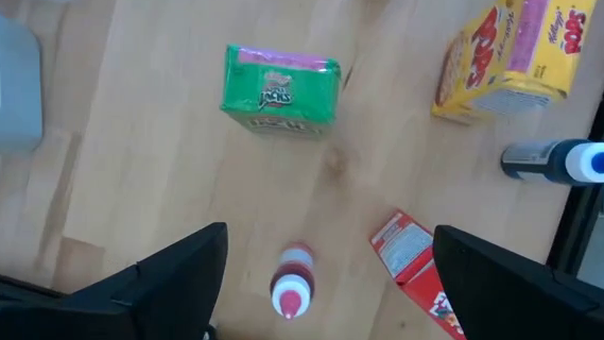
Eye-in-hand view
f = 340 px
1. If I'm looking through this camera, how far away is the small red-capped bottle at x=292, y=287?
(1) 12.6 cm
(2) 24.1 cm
(2) 24.1 cm
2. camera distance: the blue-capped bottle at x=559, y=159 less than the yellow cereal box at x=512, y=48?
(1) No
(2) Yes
(1) No
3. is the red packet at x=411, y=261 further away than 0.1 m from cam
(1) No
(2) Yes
(2) Yes
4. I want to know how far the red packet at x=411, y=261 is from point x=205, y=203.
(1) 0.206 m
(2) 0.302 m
(1) 0.206 m
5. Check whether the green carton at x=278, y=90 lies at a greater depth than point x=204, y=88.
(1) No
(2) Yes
(1) No
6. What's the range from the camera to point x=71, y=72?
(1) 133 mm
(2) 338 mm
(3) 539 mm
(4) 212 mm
(2) 338 mm
